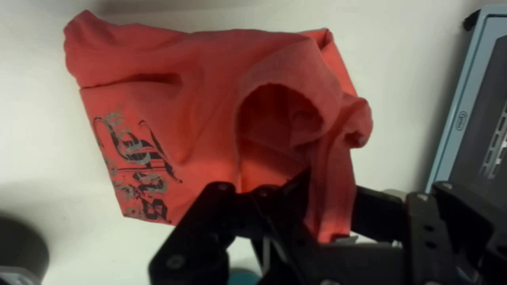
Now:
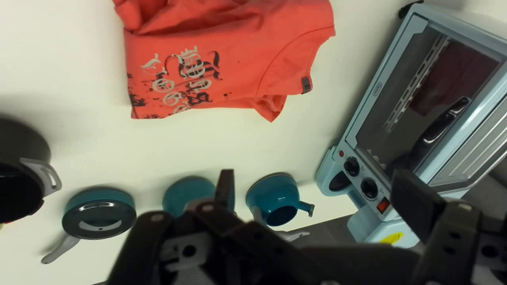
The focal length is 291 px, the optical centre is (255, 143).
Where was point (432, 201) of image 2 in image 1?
on the gripper
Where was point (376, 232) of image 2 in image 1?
out of view
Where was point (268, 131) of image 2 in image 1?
hidden
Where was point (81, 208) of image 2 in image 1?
out of view
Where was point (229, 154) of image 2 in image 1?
hidden
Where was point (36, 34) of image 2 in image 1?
[25, 108]
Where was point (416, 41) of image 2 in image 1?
[502, 49]
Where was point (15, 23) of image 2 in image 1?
[0, 98]
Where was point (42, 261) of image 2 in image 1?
out of view
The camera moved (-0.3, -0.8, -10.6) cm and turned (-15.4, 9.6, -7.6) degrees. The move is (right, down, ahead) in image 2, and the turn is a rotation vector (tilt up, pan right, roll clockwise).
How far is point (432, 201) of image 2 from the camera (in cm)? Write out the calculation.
Match in image 1: it moves with the camera, so can't triangulate
Depth by eye ≈ 12.5 cm
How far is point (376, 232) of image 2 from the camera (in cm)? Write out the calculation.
Match in image 1: out of view, so can't triangulate
Depth by eye ≈ 52.7 cm
